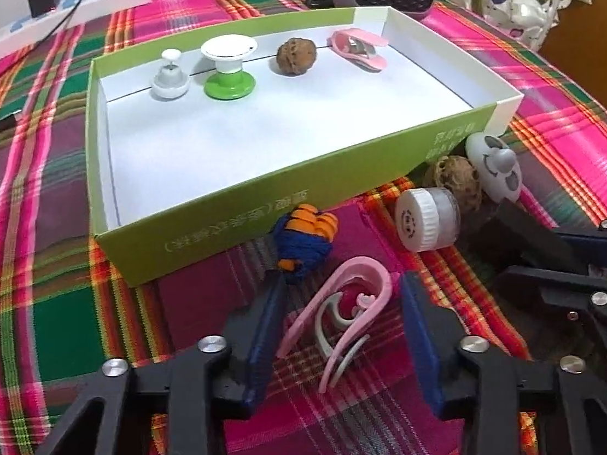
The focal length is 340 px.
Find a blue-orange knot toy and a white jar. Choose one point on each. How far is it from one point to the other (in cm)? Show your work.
Blue-orange knot toy: at (304, 238), depth ≈ 12.5 cm
White jar: at (425, 219), depth ≈ 12.8 cm
Offset across the image ≈ 4.7 cm
Depth offset = 12.8 - 12.5 = 0.3 cm
Distance = √(offset across the image² + depth offset²) = √(4.7² + 0.3²) = 4.7 cm
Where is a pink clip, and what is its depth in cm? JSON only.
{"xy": [359, 47], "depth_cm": 23.6}
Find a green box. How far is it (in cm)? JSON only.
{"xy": [233, 227], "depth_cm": 12.5}
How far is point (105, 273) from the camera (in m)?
0.113
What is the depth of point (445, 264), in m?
0.144
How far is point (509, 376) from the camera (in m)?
0.062
